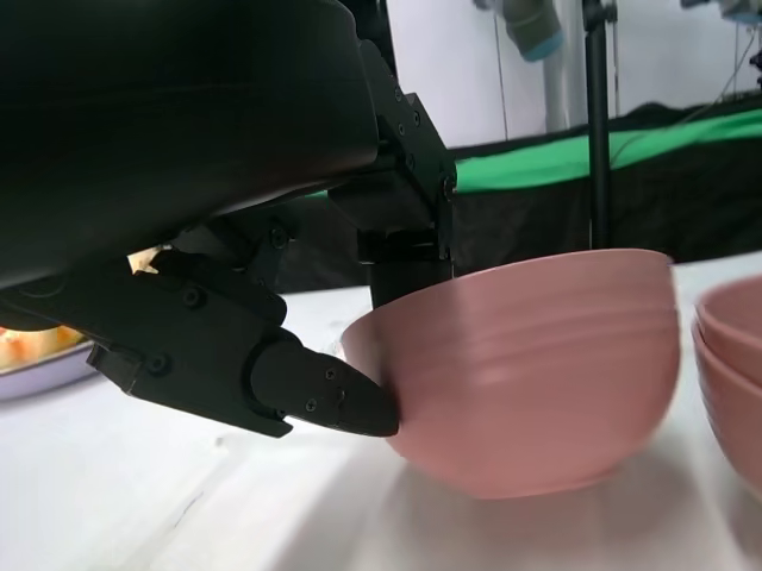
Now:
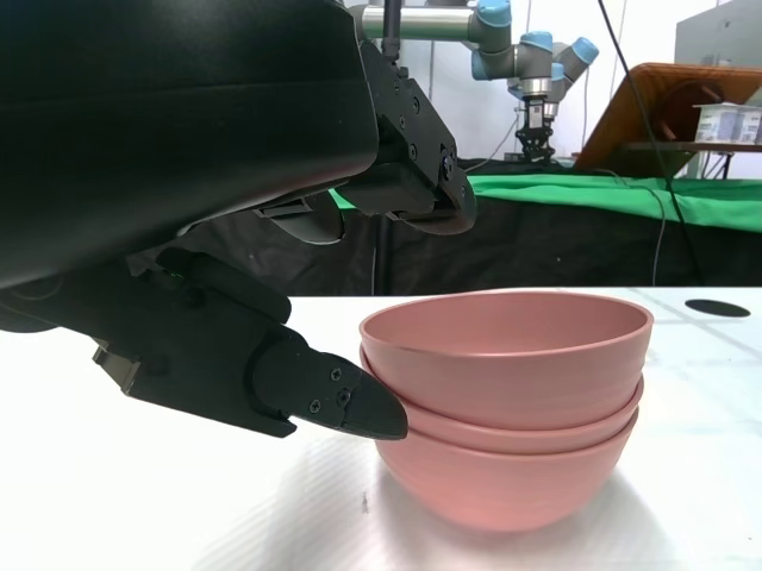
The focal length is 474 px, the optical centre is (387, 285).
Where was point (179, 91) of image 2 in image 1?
on the gripper
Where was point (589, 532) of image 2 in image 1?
out of view
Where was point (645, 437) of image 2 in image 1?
out of view
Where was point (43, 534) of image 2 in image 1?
[339, 540]
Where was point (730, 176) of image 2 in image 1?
out of view
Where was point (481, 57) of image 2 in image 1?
out of view
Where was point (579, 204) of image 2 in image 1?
out of view
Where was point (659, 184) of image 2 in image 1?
out of view
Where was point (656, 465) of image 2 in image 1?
out of view
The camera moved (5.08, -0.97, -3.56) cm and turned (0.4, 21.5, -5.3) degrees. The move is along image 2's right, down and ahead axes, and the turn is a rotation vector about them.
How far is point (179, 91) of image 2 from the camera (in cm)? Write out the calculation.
Match in image 1: it moves with the camera, so can't triangulate
Estimated depth ≈ 6.1 cm
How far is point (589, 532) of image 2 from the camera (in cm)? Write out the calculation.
Match in image 1: out of view, so can't triangulate
Estimated depth ≈ 19.6 cm
